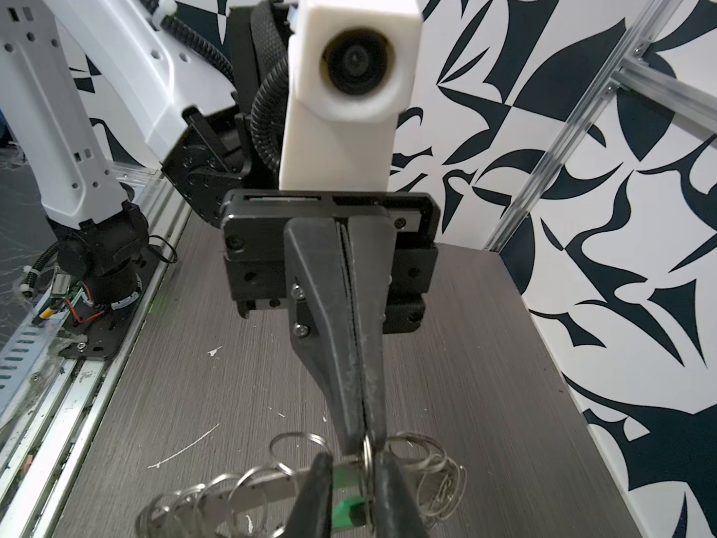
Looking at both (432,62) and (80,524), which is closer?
(80,524)

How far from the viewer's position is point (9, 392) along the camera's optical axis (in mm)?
354

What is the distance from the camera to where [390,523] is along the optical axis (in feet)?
0.218

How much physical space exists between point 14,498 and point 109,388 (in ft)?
0.376

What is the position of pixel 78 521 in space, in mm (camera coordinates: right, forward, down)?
(-268, 302, 227)

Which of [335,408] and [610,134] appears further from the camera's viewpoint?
[610,134]

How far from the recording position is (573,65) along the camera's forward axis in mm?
618

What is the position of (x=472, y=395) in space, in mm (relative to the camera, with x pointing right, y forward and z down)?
(184, 523, 192)

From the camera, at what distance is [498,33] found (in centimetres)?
57.9

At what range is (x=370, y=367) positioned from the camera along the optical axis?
10.2 cm

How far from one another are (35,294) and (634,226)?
909 millimetres

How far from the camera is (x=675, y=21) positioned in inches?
21.34

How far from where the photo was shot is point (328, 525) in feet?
0.236

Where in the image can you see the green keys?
[346, 511]

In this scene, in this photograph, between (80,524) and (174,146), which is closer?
(174,146)

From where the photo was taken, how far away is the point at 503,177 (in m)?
0.760

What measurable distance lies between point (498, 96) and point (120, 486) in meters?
0.798

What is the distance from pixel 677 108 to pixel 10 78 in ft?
2.590
